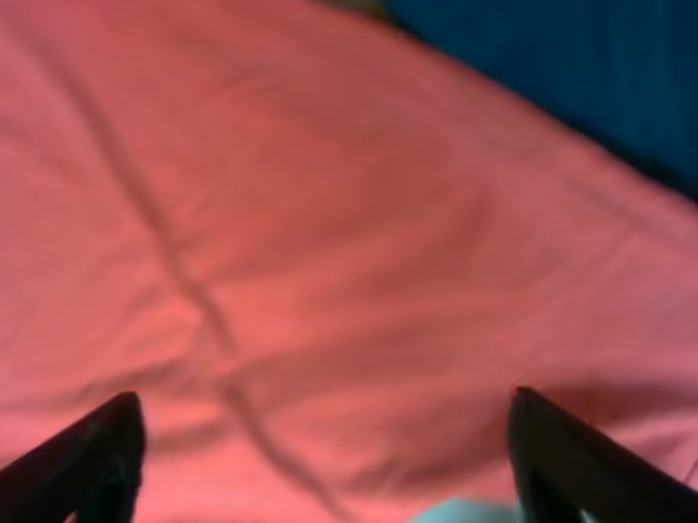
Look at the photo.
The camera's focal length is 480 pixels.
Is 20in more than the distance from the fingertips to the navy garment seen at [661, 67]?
Yes.
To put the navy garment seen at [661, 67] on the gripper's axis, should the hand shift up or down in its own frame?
Up.
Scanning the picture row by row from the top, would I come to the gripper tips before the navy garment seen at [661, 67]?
No.
